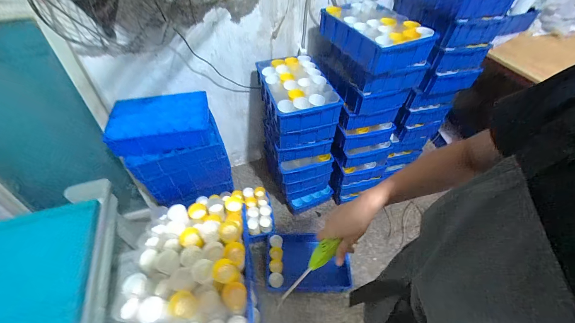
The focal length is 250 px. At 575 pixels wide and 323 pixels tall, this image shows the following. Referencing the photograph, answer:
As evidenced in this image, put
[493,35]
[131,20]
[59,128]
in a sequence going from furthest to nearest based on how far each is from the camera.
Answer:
[493,35], [59,128], [131,20]

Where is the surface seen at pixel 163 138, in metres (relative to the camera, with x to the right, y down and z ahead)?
(-0.505, -0.094, 1.015)

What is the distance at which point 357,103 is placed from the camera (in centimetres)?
107.8

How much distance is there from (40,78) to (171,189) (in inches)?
26.18

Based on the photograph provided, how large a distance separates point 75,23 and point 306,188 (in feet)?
3.88

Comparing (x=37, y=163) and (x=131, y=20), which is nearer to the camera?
(x=131, y=20)

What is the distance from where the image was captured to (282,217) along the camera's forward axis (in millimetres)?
1430

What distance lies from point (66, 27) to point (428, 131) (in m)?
1.80

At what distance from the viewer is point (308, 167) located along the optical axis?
3.948 ft

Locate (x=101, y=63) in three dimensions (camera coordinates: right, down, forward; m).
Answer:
(-0.761, -0.400, 1.018)

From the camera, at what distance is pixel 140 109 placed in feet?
3.54

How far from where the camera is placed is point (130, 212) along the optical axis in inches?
52.94

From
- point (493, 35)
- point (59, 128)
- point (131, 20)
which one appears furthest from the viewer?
point (493, 35)

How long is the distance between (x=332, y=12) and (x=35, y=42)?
114.3 centimetres

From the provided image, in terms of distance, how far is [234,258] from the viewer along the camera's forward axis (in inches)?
31.78

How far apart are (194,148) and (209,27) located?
1.669ft

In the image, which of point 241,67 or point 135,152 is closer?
point 135,152

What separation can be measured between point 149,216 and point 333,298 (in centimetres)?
105.5

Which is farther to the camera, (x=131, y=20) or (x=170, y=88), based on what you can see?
(x=170, y=88)

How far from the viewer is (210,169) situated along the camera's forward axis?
122.9 cm

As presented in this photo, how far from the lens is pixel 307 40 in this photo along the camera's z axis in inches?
47.79

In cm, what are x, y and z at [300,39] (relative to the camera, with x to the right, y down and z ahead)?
(6.5, -59.0, 119.9)

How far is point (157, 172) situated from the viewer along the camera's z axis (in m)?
1.12
